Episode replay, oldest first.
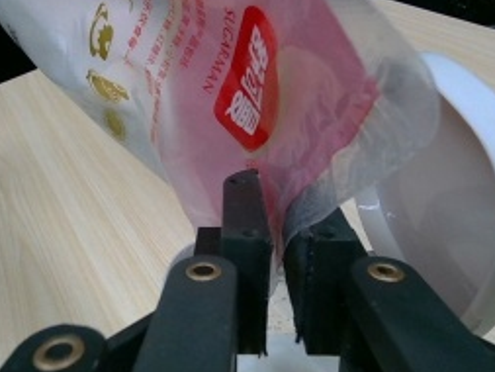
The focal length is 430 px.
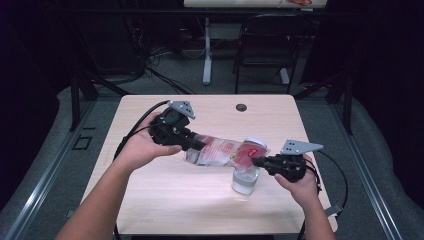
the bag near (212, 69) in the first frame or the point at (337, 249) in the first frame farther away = The bag near (212, 69) in the first frame.
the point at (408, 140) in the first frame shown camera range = 79 mm.
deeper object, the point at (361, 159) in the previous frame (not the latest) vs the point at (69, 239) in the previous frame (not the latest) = The point at (69, 239) in the previous frame (not the latest).
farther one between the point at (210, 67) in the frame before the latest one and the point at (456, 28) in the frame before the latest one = The point at (456, 28) in the frame before the latest one.
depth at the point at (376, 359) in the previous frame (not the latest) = 62 mm.
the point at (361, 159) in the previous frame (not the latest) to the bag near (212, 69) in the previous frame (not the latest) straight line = 58 mm.
